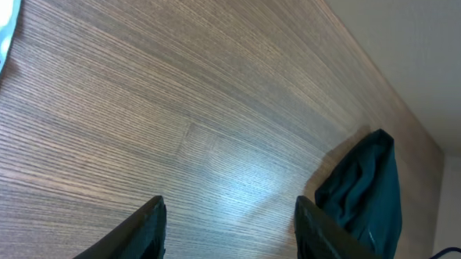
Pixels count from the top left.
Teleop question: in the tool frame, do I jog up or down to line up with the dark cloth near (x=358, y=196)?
Down
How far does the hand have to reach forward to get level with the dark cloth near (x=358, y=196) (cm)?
26.2cm
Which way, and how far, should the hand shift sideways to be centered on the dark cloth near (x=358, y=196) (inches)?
Right 8.5in
